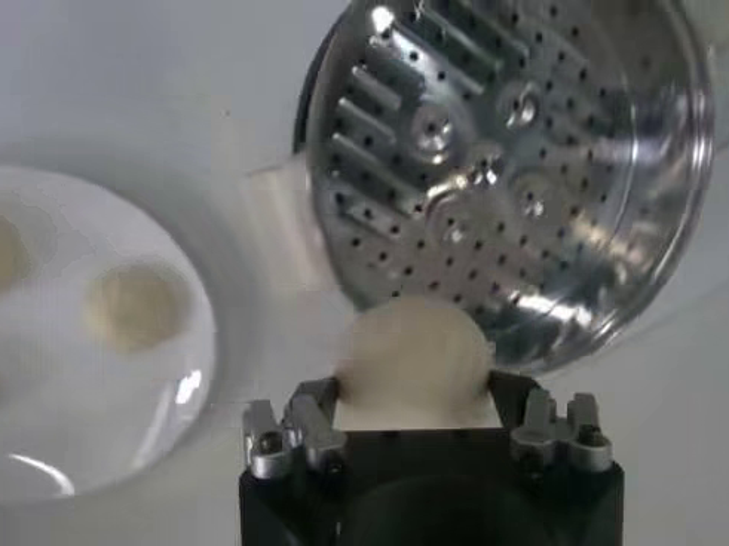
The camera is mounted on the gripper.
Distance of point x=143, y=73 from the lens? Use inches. It's roughly 17.9 inches from the lens.
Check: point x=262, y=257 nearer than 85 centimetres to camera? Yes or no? yes
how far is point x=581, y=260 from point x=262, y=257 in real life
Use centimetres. roughly 31.0 centimetres
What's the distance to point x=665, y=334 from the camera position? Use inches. That's 24.8 inches.
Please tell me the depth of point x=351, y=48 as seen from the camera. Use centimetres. Looks like 33.7 centimetres.
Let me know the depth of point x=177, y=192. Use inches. The depth is 19.0 inches.
